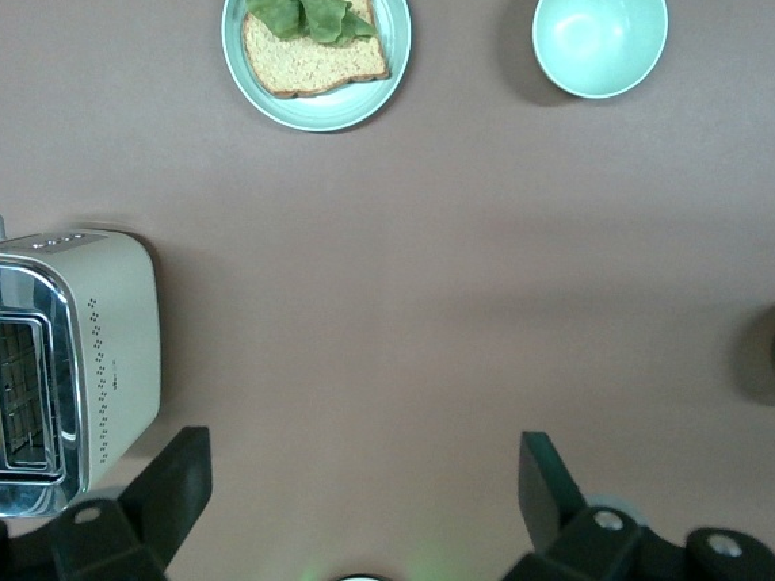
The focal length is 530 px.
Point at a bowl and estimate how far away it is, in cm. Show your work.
Position in the image: (600, 19)
Endpoints: (533, 27), (667, 27)
Size in pixels = 667 − 533 = 134 px
Actual size ≈ 13.2 cm
Depth = focal length × actual size ÷ size in pixels = 530 × 13.2 ÷ 134 = 52.2 cm
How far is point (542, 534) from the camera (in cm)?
12.4
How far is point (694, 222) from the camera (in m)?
0.612
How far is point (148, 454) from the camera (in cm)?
66.8
